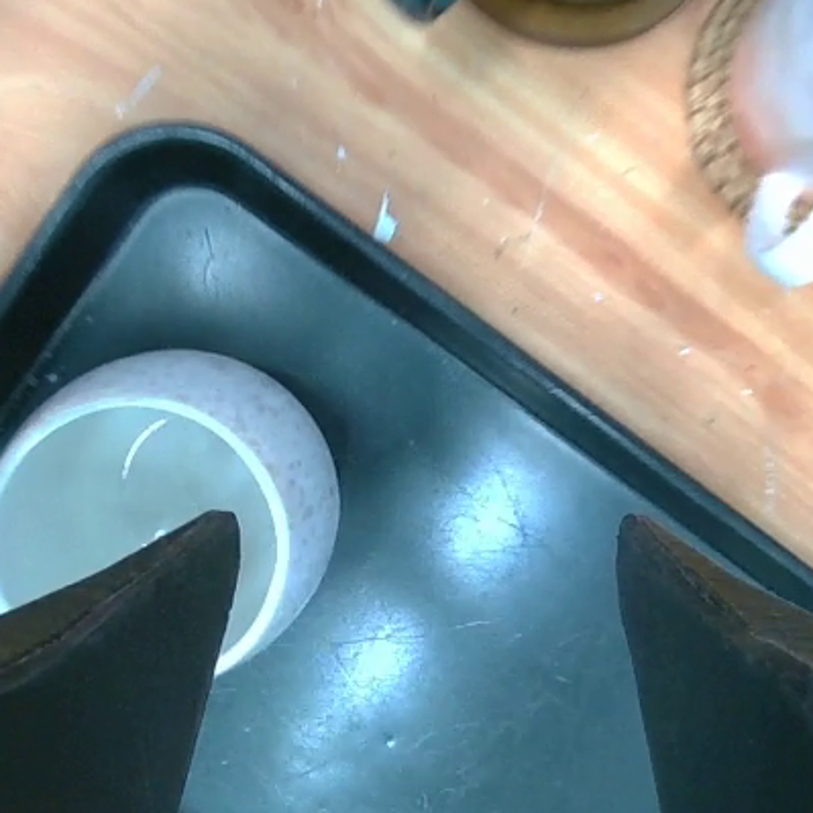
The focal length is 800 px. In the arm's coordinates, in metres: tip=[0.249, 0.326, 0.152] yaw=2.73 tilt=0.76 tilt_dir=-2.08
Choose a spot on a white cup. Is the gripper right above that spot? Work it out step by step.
White cup: at (168, 437)
Spot straight below the gripper: (401, 443)
Gap right in the image ≈ -0.081 m
Gap up in the image ≈ 0.004 m
Image right, in the arm's axes = (cos(yaw), sin(yaw)) = (cos(2.73), sin(2.73)) = (-0.916, 0.400)
Image up, in the arm's axes = (-sin(yaw), cos(yaw)) = (-0.400, -0.916)
Move = gap right * image right + gap up * image up = -0.081 * (-0.916, 0.400) + 0.004 * (-0.400, -0.916) = (0.073, -0.036) m
Goal = tip + move = (0.249, 0.326) + (0.073, -0.036) = (0.322, 0.290) m
Length of the move = sqrt(0.073^2 + (-0.036)^2) = 0.081 m
Lined up (within 0.02 m)? 0.081 >= 0.02, so no
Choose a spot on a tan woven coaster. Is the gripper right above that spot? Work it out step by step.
Tan woven coaster: at (716, 147)
Spot straight below the gripper: (401, 443)
Gap right in the image ≈ 0.112 m
Gap up in the image ≈ 0.108 m
Image right, in the arm's axes = (cos(yaw), sin(yaw)) = (cos(2.73), sin(2.73)) = (-0.916, 0.400)
Image up, in the arm's axes = (-sin(yaw), cos(yaw)) = (-0.400, -0.916)
Move = gap right * image right + gap up * image up = 0.112 * (-0.916, 0.400) + 0.108 * (-0.400, -0.916) = (-0.146, -0.054) m
Goal = tip + move = (0.249, 0.326) + (-0.146, -0.054) = (0.103, 0.272) m
Length of the move = sqrt((-0.146)^2 + (-0.054)^2) = 0.156 m
Lined up (within 0.02 m)? 0.156 >= 0.02, so no
